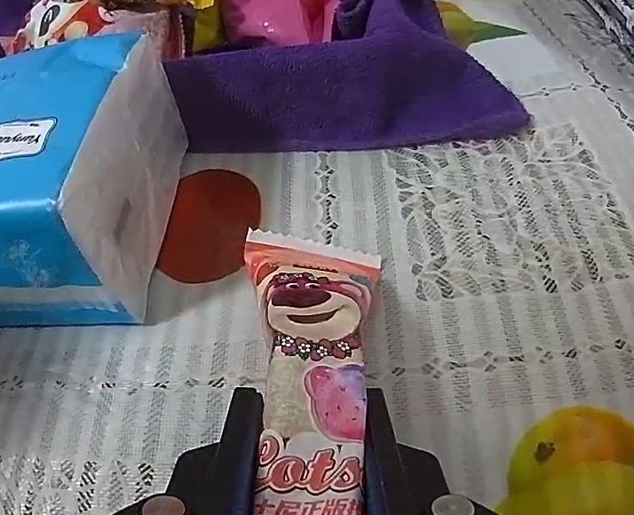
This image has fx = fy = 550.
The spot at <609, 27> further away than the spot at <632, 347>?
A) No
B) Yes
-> B) Yes
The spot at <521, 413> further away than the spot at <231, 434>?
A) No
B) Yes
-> B) Yes
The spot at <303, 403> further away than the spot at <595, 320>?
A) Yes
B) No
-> B) No
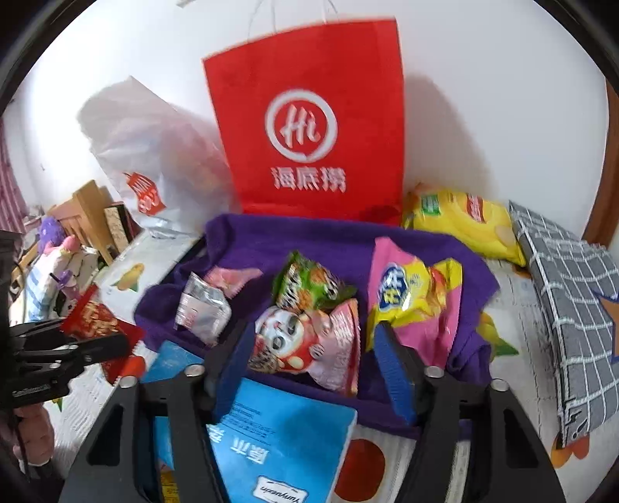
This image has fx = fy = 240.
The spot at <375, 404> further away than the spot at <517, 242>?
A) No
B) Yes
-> A) No
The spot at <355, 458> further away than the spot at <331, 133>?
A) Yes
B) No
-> B) No
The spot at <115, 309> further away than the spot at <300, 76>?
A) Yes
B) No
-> A) Yes
